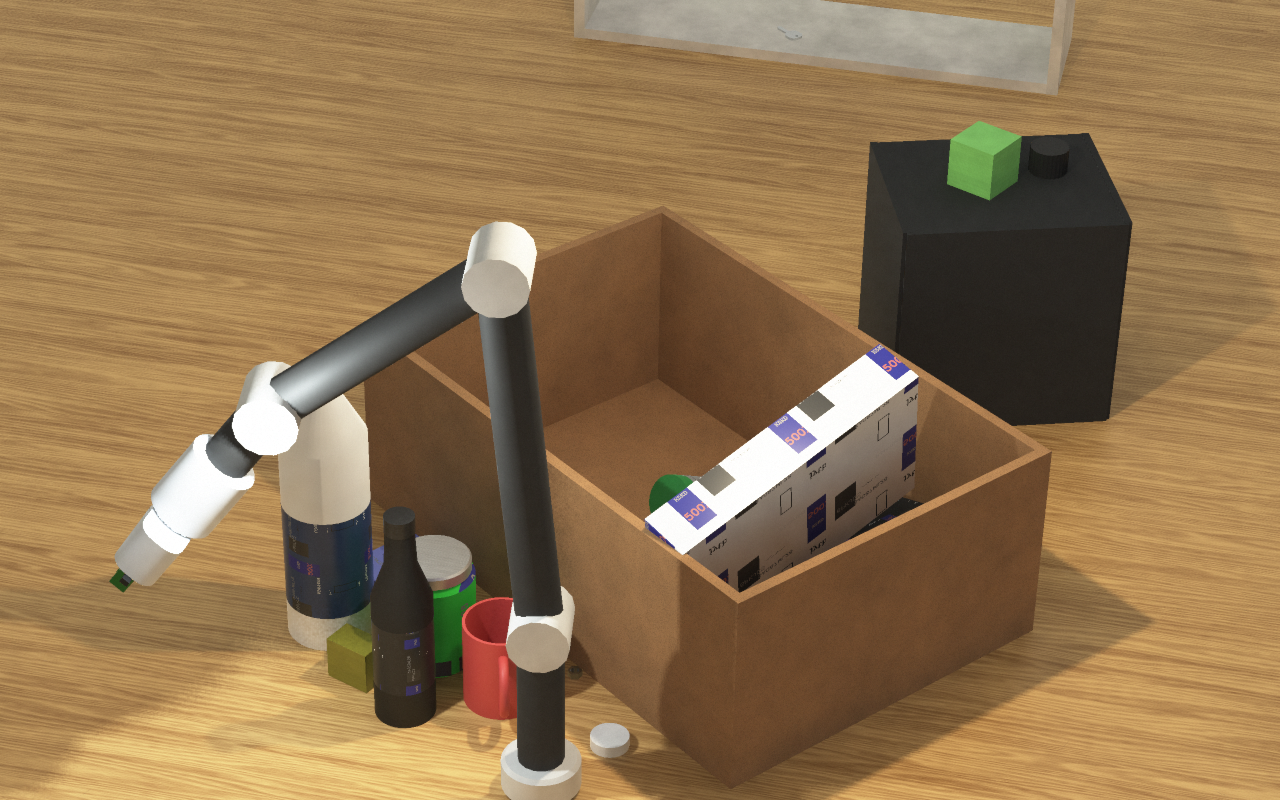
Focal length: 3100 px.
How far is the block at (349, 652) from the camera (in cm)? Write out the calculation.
Actual size ≈ 6.0 cm
Opposite edges: (348, 624), (351, 685)
Apparent size = sqrt((351 - 348)^2 + (685 - 624)^2) = 61 px
Distance = focal length * actual size / apparent size = 3100 * 6.0 / 61 = 304.9 cm
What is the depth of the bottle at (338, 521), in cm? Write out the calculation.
Actual size ≈ 8.7 cm
Opposite edges: (282, 524), (371, 520)
Apparent size = sqrt((371 - 282)^2 + (524 - 520)^2) = 89 px
Distance = focal length * actual size / apparent size = 3100 * 8.7 / 89 = 303.0 cm
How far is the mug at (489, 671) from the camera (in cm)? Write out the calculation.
Actual size ≈ 11.5 cm
Opposite edges: (488, 599), (490, 718)
Apparent size = sqrt((490 - 488)^2 + (718 - 599)^2) = 119 px
Distance = focal length * actual size / apparent size = 3100 * 11.5 / 119 = 299.6 cm
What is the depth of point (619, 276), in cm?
338.9
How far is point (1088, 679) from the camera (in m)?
3.070
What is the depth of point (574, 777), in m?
2.892
